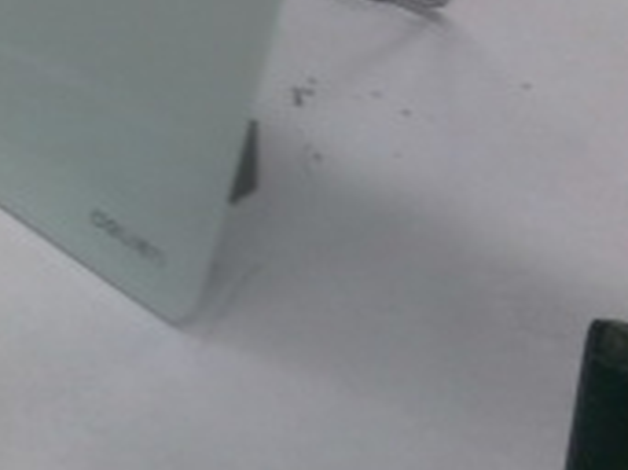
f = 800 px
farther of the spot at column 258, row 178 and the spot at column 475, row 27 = the spot at column 475, row 27
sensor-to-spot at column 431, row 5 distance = 263 mm
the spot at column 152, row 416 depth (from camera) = 161 mm
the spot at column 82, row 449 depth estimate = 154 mm
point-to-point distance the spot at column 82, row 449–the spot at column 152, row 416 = 16 mm
